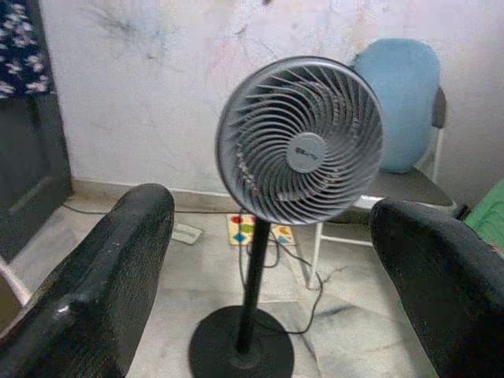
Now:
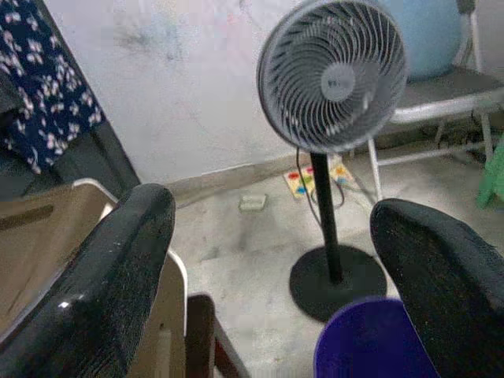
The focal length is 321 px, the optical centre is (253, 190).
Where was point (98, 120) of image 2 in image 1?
[39, 90]
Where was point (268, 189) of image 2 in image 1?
[207, 224]
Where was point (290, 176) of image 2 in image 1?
[233, 218]
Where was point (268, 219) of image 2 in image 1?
[195, 257]
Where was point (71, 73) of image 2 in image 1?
[25, 28]
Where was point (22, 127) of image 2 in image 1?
out of view
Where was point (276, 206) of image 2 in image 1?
[207, 246]
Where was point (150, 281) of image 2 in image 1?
on the gripper
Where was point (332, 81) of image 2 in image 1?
[301, 149]
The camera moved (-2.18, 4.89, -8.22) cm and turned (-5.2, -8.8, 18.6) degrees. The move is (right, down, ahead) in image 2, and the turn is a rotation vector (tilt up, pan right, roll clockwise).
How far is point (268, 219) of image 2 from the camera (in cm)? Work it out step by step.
Same point in image 1: (195, 257)
Lens distortion: small
Corrected for the turn = (195, 257) rotated by (5.2, 8.8, -18.6) degrees = (264, 234)
Parallax in y = 234 - 219 = 15 px
Pixels from centre = 234 - 190 = 44 px
Depth = (focal length · move down - pixels from centre · move ahead) / parallax = (321 · 4.89 - 44 · (-8.22)) / 15 = (1569.69 - (-361.68)) / 15 = 1931.37 / 15 = 128.8 cm
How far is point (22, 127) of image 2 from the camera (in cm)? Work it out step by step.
Same point in image 1: out of view, so can't triangulate
Depth by eye ≈ 79.5 cm
